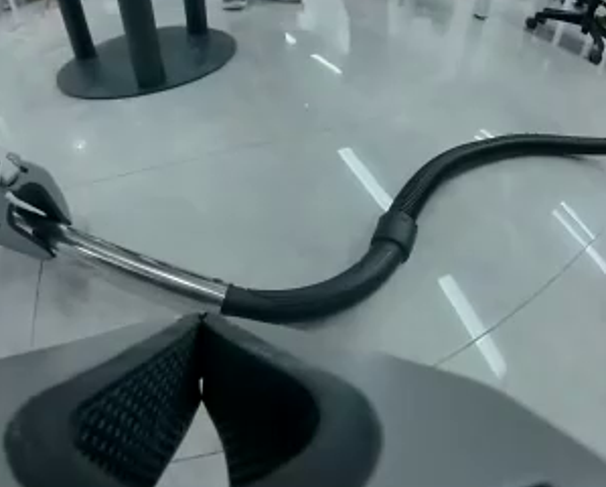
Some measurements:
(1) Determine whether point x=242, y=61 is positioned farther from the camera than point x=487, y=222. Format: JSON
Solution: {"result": true}
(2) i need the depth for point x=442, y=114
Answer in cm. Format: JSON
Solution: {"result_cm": 61.4}
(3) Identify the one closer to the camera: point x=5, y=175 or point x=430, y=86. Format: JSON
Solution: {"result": "point x=5, y=175"}
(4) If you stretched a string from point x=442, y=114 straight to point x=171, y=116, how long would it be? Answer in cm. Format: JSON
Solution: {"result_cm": 56.4}
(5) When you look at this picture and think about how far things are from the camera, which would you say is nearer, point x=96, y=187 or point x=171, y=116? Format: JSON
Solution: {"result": "point x=96, y=187"}
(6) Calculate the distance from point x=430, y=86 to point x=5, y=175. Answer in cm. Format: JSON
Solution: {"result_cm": 84.4}
